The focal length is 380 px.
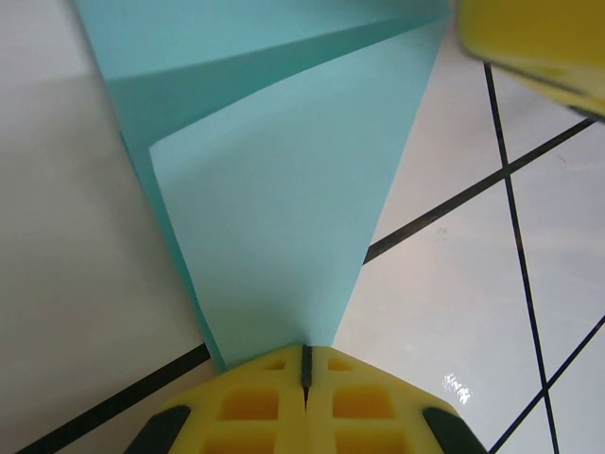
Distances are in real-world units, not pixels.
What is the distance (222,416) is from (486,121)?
0.404 ft

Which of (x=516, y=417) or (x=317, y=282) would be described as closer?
(x=317, y=282)

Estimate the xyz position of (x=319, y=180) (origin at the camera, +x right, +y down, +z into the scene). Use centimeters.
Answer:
(0.5, -1.2, 9.5)

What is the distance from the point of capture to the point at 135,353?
7.6 cm

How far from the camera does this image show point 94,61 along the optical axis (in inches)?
2.70

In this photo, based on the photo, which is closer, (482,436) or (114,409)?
(114,409)

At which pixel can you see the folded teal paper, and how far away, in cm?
(284, 217), 9.0 cm

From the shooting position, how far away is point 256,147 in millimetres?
86

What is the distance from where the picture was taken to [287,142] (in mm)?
90

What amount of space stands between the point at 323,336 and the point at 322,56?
2.84 inches

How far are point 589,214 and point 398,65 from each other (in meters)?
0.134

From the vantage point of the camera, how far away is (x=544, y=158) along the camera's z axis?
15.1 cm

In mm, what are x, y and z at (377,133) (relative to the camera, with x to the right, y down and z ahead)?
(21, -27, 104)

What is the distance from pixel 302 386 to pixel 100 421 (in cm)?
4.1

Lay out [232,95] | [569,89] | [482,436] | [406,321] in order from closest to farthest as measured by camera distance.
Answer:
[569,89] → [232,95] → [406,321] → [482,436]

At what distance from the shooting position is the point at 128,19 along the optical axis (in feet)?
0.230

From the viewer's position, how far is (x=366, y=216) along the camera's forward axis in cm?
10.4

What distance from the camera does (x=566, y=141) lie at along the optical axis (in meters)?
0.159
